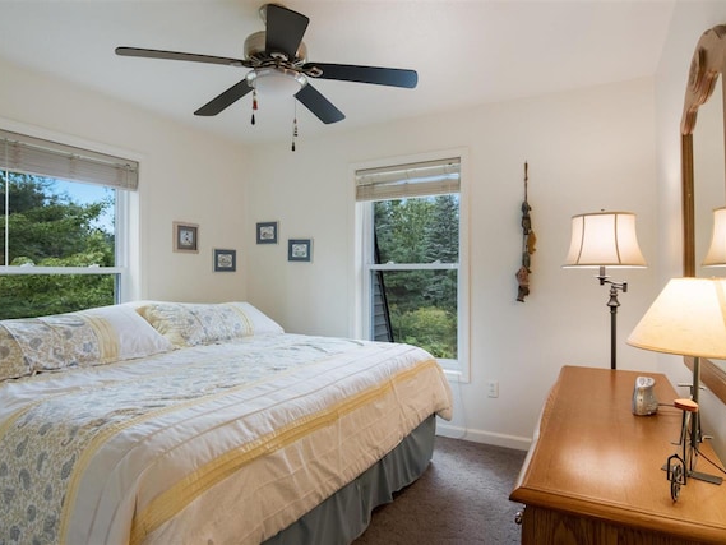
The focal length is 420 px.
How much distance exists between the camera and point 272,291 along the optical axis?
4066mm

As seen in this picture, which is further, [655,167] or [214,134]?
[214,134]

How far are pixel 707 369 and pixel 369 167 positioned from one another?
275 centimetres

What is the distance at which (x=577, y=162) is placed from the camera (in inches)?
110

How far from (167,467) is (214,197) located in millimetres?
3107

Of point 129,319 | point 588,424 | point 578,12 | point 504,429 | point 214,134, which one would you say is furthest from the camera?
point 214,134

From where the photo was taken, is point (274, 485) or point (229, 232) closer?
point (274, 485)

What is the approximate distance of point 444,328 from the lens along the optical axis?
3.37 meters

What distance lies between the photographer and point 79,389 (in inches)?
68.0

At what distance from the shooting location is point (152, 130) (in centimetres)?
333

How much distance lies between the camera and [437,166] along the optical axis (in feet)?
10.7

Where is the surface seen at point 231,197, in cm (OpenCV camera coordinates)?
(-126, -72, 407)

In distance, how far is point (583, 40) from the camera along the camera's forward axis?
2220 mm

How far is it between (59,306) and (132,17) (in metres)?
1.90

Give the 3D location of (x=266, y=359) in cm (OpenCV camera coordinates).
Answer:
(-53, 47, 230)

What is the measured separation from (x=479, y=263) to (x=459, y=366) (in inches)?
31.6

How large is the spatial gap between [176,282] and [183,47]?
6.06ft

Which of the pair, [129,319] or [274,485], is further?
[129,319]

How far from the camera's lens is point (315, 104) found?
7.72 ft

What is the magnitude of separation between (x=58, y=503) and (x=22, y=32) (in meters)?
2.35

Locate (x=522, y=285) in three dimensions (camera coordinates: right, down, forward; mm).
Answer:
(1109, 89, 2876)

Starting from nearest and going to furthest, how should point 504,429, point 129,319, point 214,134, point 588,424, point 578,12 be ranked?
1. point 588,424
2. point 578,12
3. point 129,319
4. point 504,429
5. point 214,134

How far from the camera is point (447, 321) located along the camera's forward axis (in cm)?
336
